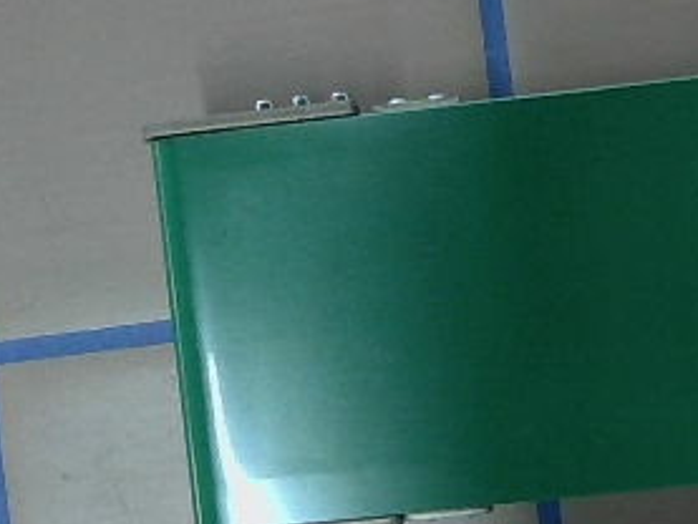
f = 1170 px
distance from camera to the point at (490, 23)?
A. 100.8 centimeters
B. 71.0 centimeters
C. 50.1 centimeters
C
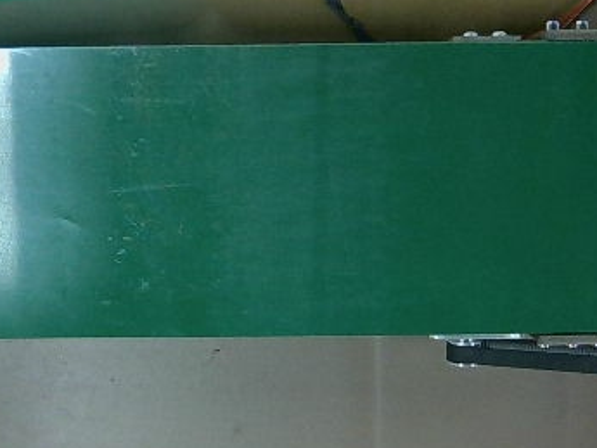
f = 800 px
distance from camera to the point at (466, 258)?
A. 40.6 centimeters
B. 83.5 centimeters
A
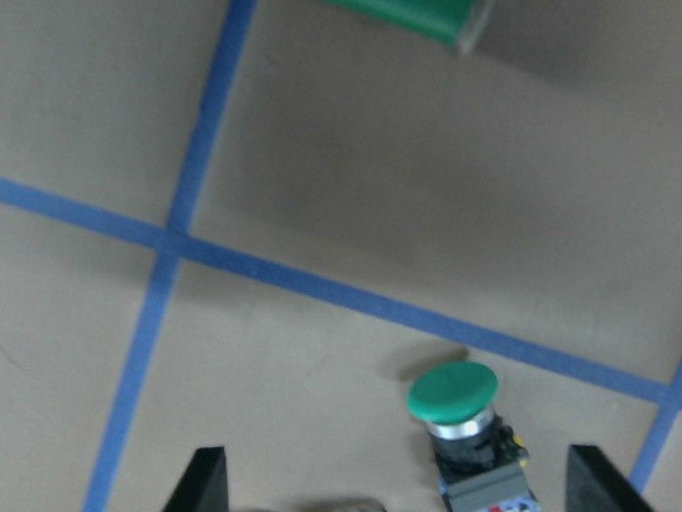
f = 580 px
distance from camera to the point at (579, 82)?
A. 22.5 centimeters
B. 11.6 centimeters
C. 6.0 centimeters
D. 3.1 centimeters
A
